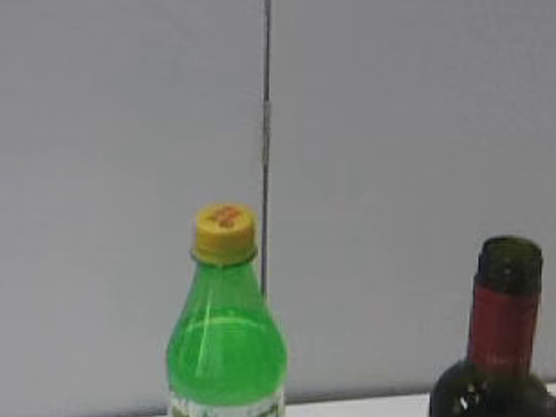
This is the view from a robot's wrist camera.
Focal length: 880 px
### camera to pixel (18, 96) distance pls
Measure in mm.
about 533 mm

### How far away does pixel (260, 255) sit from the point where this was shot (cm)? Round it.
about 62 cm

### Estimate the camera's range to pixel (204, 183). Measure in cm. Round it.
about 58 cm

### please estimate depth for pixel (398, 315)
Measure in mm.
about 657 mm

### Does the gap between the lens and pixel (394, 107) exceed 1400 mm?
no

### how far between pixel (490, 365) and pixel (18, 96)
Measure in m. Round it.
about 0.32 m

